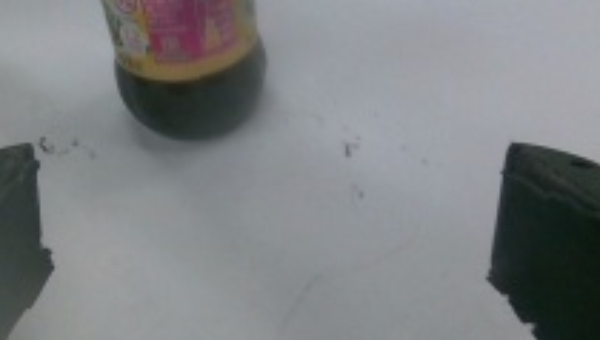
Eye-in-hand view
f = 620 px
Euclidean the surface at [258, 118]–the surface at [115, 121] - 6.4 centimetres
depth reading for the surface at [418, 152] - 25.4 centimetres
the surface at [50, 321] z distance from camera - 20.0 centimetres
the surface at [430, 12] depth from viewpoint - 32.6 centimetres
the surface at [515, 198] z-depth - 9.7 centimetres
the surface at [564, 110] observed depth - 27.1 centimetres
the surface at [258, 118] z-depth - 27.0 centimetres
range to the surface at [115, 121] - 27.1 centimetres
